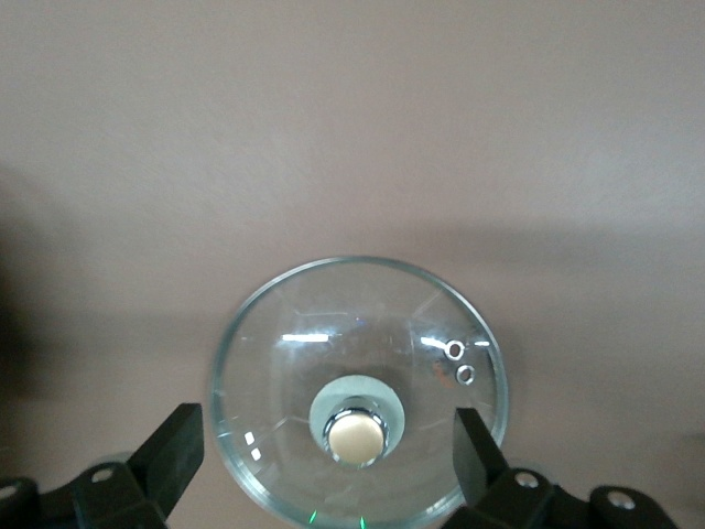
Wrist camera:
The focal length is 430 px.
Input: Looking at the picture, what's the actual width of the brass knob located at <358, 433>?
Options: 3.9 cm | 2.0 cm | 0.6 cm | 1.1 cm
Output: 3.9 cm
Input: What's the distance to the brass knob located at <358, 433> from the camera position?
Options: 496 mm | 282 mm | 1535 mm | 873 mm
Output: 282 mm
